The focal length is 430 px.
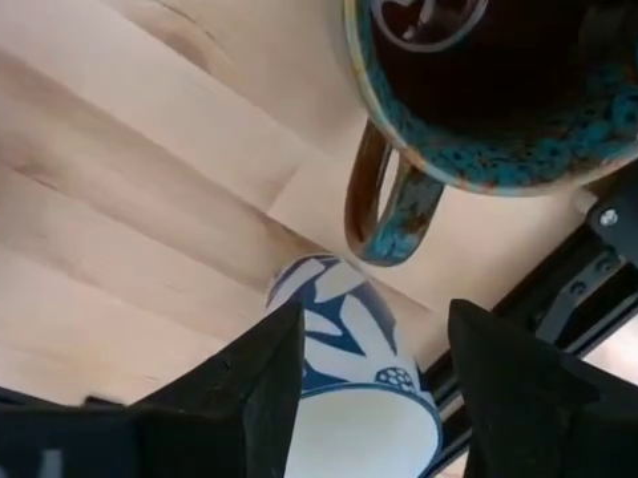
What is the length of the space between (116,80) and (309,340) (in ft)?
0.466

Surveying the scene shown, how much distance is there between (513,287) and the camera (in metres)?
0.270

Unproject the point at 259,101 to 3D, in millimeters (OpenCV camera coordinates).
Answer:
(-27, -64, 204)

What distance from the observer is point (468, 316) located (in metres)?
0.092

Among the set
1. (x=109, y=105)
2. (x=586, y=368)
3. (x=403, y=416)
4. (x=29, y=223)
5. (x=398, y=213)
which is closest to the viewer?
(x=586, y=368)

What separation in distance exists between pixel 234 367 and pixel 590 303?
0.272 m

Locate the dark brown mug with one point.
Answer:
[517,93]

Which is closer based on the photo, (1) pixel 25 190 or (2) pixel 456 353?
(2) pixel 456 353

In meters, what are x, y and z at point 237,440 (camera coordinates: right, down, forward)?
(-0.011, 0.027, 0.057)

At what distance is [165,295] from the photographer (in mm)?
254

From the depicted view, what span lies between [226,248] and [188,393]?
0.603 feet

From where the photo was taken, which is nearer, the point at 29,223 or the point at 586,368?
the point at 586,368

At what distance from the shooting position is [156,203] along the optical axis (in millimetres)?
225

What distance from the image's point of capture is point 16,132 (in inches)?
8.02

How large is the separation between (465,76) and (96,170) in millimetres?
182

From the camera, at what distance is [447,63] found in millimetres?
195

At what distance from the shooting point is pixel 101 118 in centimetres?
20.3

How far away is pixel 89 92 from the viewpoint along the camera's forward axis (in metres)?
0.197
